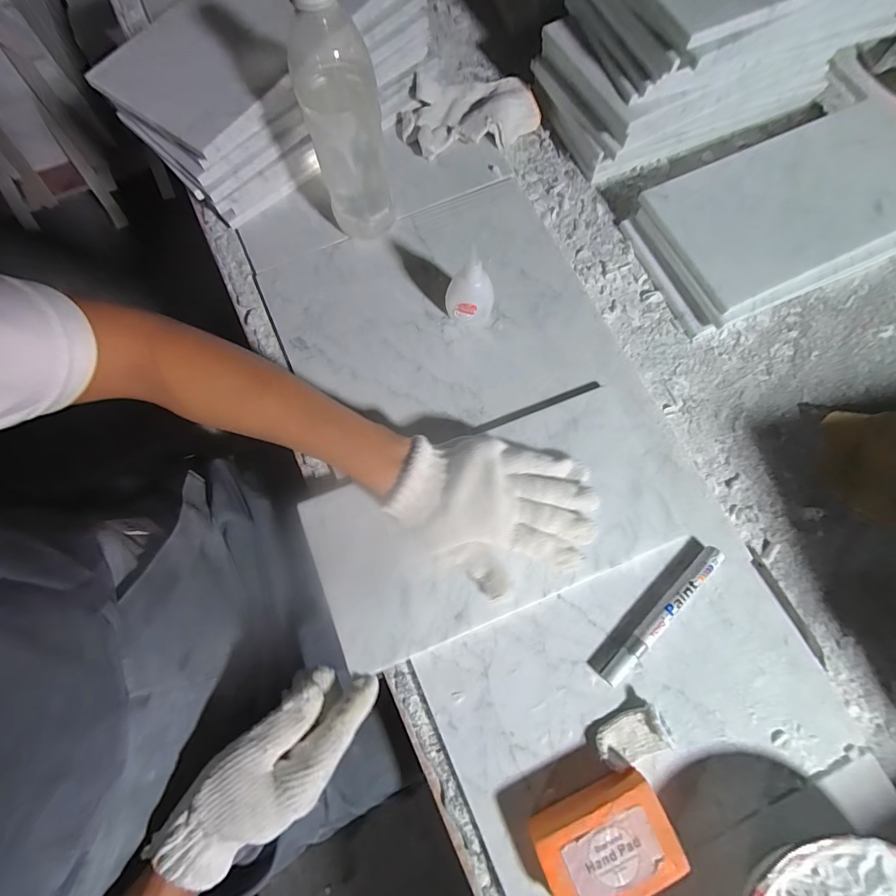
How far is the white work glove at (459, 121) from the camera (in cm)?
46.9
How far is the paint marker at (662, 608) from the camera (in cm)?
34.2
